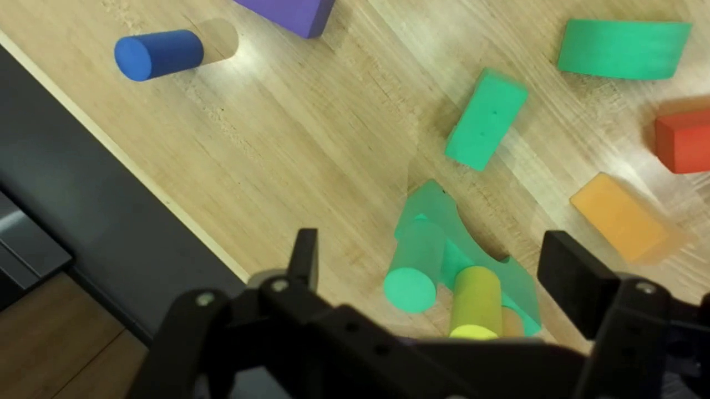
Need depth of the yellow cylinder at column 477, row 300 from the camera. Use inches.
12.5 inches
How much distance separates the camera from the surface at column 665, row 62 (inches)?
11.1 inches
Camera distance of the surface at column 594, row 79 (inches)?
13.0 inches
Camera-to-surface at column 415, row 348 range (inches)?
3.5 inches
